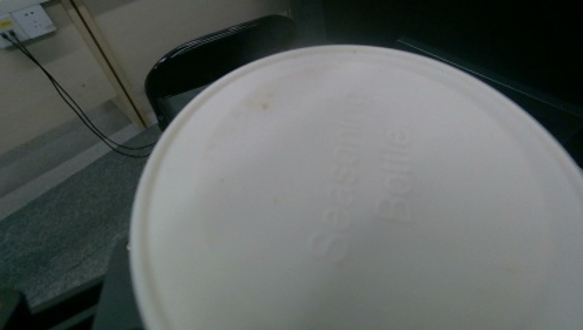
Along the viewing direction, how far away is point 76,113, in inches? 61.6
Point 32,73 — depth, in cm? 134.4
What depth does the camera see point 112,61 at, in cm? 155.0
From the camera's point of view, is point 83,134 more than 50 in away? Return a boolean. true
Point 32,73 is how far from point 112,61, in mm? 339
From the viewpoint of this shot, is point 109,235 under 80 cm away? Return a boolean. false
